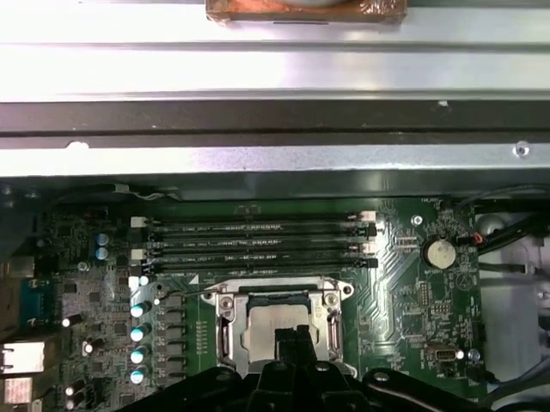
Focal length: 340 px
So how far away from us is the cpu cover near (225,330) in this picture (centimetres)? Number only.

22.2

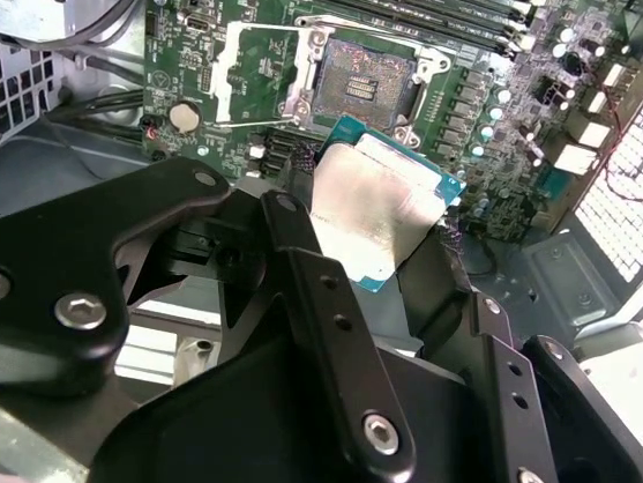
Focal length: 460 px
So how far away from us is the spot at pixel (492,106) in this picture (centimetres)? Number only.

30.5

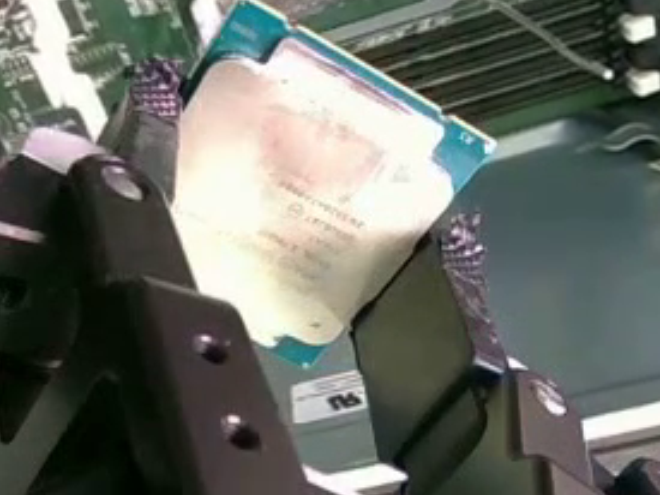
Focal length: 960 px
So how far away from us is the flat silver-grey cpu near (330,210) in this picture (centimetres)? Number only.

14.6

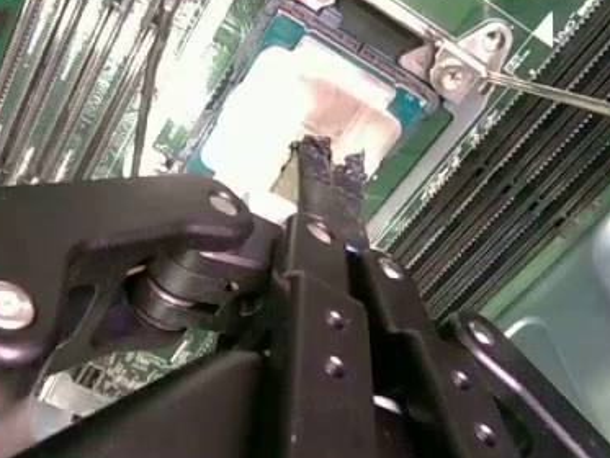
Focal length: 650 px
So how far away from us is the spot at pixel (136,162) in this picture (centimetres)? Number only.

18.0

